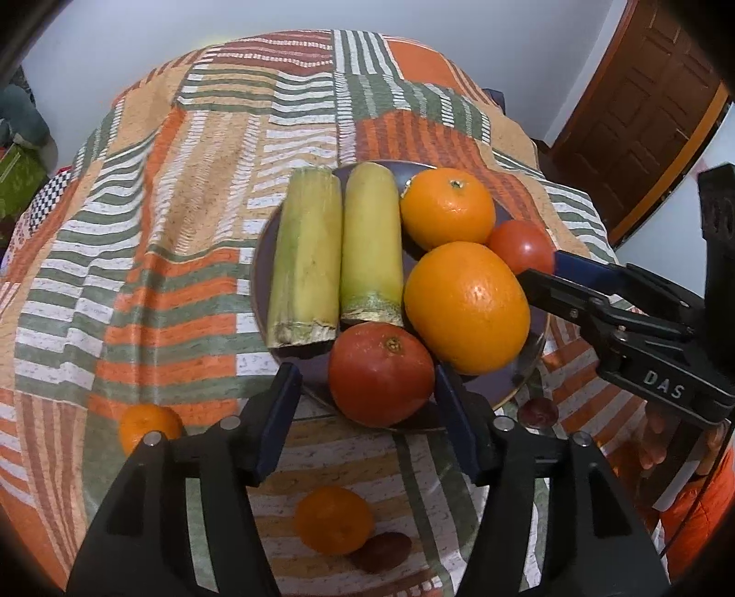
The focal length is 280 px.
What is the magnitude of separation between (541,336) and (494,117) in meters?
0.36

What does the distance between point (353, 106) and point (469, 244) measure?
0.26 metres

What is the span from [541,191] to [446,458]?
27.2cm

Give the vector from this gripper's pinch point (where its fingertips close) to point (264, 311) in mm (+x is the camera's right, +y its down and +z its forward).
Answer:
(-55, -27, 11)

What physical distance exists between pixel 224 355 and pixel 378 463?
0.10 m

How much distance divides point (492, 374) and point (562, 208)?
225 mm

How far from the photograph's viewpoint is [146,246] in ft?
0.49

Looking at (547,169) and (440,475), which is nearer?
(440,475)

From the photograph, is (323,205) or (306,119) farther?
(306,119)

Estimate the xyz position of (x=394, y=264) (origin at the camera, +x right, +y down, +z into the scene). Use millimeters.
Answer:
(14, -17, 150)

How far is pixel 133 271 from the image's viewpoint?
0.15m

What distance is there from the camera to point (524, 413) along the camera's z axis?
13.4cm

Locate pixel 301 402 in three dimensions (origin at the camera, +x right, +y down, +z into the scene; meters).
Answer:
(-0.034, 0.053, 0.131)

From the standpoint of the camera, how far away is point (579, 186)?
143.3 centimetres

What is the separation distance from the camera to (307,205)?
146 mm

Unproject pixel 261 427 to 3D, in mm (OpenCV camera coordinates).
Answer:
(-32, 39, 73)

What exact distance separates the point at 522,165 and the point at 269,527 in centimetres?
49.1

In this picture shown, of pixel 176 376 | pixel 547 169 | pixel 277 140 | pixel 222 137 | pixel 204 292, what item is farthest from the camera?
pixel 547 169

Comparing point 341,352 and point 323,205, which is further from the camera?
point 323,205

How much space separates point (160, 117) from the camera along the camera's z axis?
0.20 m

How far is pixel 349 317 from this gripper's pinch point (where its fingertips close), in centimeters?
2.7

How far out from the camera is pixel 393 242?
6.13 inches

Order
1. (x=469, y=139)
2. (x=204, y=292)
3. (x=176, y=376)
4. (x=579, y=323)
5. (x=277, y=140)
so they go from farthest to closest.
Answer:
(x=469, y=139) → (x=277, y=140) → (x=204, y=292) → (x=176, y=376) → (x=579, y=323)

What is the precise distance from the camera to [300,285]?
0.407 ft

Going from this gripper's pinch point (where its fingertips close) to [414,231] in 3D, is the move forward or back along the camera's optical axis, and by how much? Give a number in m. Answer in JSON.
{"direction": "forward", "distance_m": 0.038}

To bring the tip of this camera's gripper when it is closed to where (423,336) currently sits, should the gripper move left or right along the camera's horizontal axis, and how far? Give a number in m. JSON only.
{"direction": "right", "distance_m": 0.025}

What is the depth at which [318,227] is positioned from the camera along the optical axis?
0.461ft
